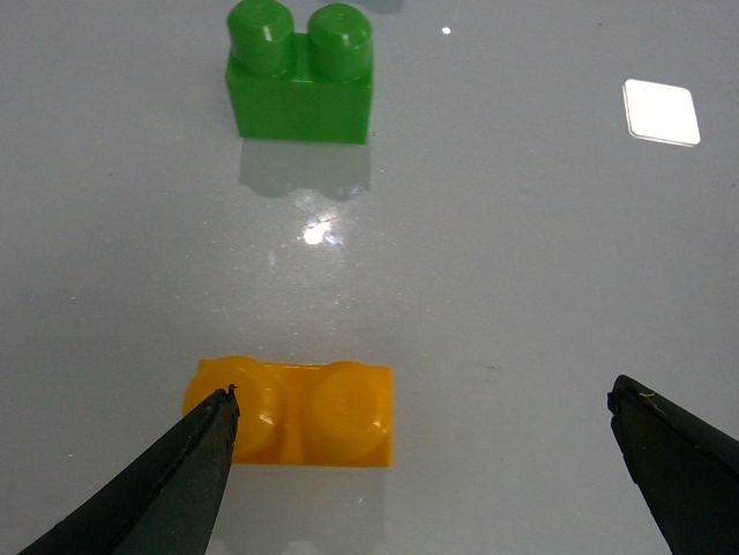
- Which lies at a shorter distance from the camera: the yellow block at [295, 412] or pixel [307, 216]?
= yellow block at [295, 412]
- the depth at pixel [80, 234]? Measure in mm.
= 206
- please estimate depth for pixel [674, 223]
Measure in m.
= 0.240
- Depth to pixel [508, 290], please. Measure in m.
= 0.215
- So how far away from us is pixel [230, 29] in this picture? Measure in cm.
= 18.4
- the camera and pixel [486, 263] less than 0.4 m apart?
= Yes.
